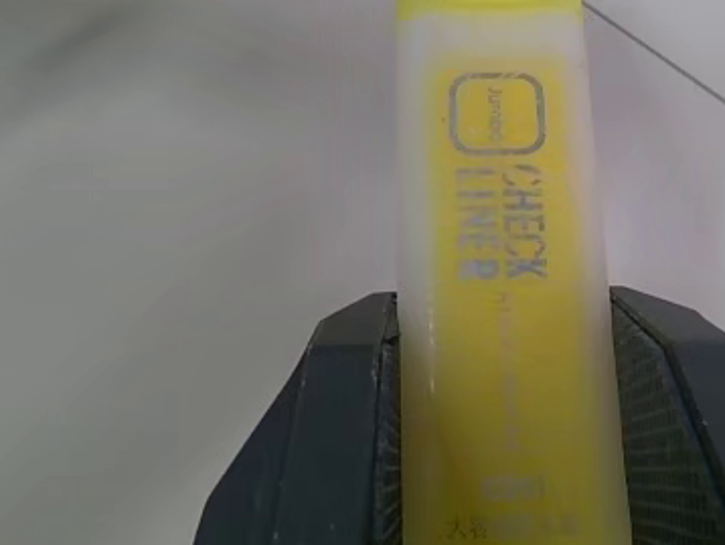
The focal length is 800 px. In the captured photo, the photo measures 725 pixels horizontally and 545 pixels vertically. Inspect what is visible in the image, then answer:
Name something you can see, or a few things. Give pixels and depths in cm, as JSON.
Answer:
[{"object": "highlighter", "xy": [503, 167], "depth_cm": 9.1}]

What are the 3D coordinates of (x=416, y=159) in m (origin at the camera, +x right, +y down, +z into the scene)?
(0.006, -0.013, 0.093)

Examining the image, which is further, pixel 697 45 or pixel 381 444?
pixel 697 45

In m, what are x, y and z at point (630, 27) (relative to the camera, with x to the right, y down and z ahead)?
(0.101, -0.092, 0.290)

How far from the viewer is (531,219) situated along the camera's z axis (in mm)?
89

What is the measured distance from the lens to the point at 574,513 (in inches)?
3.15

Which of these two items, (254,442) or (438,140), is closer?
(254,442)

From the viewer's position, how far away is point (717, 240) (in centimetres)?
24.7

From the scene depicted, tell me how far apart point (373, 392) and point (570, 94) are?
1.84 inches

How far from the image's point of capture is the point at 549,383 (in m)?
0.083

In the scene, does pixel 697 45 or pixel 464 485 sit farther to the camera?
pixel 697 45

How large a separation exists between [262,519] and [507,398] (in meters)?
0.031

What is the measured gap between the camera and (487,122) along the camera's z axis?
0.306 feet

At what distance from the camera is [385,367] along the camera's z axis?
0.254ft

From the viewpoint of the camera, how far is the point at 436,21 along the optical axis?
9.9cm

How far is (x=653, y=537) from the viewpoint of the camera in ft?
0.240

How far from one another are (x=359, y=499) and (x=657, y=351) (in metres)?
0.032
